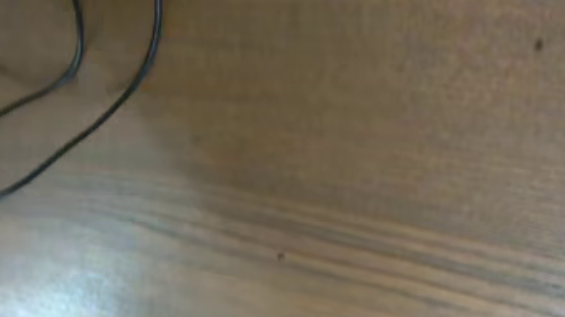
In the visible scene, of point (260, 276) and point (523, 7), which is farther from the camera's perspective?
point (260, 276)

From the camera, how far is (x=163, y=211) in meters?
0.313

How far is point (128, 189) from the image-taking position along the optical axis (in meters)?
0.320

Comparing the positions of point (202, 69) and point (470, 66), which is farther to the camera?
point (202, 69)

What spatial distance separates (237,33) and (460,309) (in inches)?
7.13

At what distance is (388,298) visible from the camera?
27.1 centimetres

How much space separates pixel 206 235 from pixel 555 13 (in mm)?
206

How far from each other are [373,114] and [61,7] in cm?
19.7

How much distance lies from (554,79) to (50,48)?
278mm

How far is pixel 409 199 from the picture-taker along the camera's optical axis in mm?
263

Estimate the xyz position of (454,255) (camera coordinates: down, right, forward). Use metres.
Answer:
(0.048, 0.084, 0.258)

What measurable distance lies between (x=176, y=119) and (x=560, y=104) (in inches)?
7.65

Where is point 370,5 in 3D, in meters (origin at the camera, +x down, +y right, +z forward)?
(-0.072, 0.042, 0.260)

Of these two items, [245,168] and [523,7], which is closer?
[523,7]

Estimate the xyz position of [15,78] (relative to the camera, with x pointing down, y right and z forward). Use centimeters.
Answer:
(-5.0, -16.8, 34.1)

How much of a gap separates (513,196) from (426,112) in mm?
56

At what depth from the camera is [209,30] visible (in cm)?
29.0

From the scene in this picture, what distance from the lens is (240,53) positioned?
0.285 metres

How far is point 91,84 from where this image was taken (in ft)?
1.053

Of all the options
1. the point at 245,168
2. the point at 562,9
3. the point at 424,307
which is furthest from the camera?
the point at 245,168

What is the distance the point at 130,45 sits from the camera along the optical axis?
308mm

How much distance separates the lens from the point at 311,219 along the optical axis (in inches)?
11.09

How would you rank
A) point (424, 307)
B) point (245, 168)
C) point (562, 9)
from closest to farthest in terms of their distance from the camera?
1. point (562, 9)
2. point (424, 307)
3. point (245, 168)
